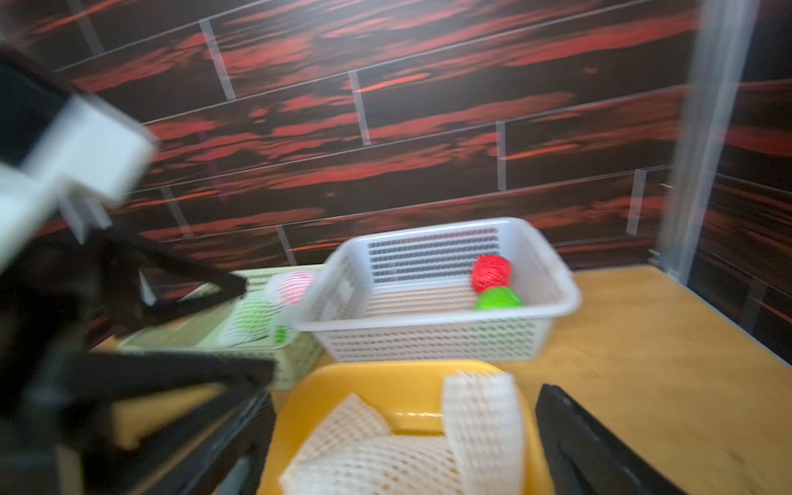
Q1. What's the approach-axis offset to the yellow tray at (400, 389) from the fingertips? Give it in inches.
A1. It's 6.3 in.

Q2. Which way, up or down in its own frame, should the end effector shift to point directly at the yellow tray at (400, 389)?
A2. In gripper coordinates, pointing straight at the yellow tray at (400, 389) requires the gripper to move down.

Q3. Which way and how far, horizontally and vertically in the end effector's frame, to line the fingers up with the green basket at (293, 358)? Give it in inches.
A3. It's 5.8 in left and 8.1 in down in the gripper's frame.

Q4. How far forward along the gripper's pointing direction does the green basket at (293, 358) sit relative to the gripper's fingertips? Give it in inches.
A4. The green basket is 8.1 in ahead.

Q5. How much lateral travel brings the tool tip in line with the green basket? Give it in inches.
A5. 5.8 in left or so.

